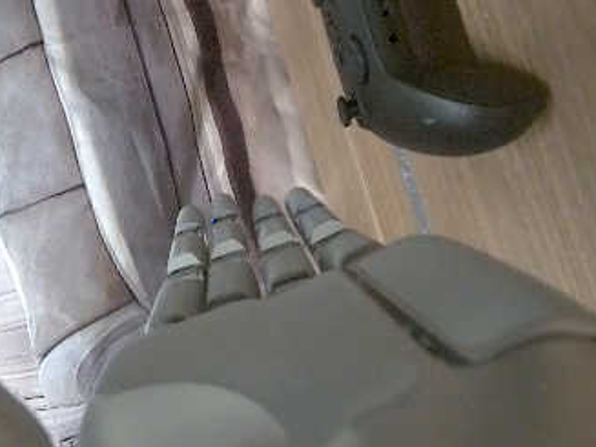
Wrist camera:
between the spot at pixel 549,10 and the spot at pixel 270,161 which is further from camera
A) the spot at pixel 549,10
B) the spot at pixel 270,161
-> B
Using depth, how far is the spot at pixel 547,185 from the spot at pixel 259,101?
A) 43.7 cm
B) 5.0 cm
C) 21.2 cm
D) 10.3 cm
-> A
Between the spot at pixel 509,44 and the spot at pixel 259,101, what's closest to the camera?
A) the spot at pixel 509,44
B) the spot at pixel 259,101
-> A
If I'm looking through this camera, how far away is the spot at pixel 112,208?
A) 98.0 cm
B) 50.3 cm
C) 190.9 cm
D) 371.7 cm
-> B
please estimate depth for the spot at pixel 582,70
A) 10.5 cm
B) 17.1 cm
-> B
Based on this photo, what's the distance between the spot at pixel 549,10 and the spot at pixel 582,70?
A) 0.7 cm
B) 2.3 cm
C) 1.2 cm
-> B
I want to know how far the spot at pixel 270,161 is from the spot at pixel 112,208.
A) 7.8 cm
B) 4.5 cm
C) 13.4 cm
D) 23.1 cm
-> D
